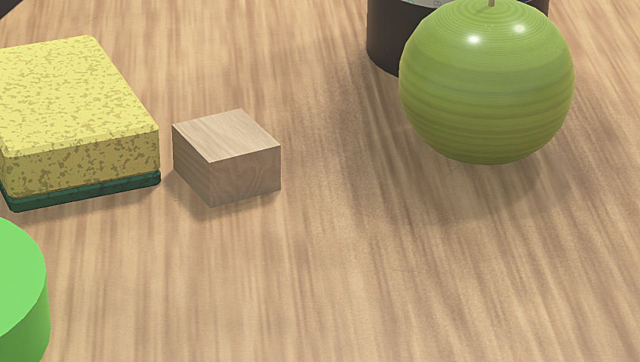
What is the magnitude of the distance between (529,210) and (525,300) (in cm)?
6.6

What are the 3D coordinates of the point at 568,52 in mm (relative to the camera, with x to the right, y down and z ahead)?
(104, -54, 653)

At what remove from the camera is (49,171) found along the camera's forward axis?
631 millimetres

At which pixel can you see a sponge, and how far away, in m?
[70,127], 0.640 m

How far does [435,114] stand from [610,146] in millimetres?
94

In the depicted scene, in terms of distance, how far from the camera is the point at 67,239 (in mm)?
618

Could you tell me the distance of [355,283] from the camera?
593mm

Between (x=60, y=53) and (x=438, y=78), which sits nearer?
(x=438, y=78)

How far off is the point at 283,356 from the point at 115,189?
0.132 meters

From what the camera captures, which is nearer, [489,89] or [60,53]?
[489,89]

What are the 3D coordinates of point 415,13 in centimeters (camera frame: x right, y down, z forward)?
(4.4, -7.8, 72.5)

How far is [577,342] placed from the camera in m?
0.562

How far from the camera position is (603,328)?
570 millimetres

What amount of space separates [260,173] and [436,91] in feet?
0.262

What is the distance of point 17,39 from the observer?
779 mm

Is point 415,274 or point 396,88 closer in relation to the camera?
point 415,274

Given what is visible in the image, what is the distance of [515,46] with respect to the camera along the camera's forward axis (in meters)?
0.633

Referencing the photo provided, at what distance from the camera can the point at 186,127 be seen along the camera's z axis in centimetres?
65.5
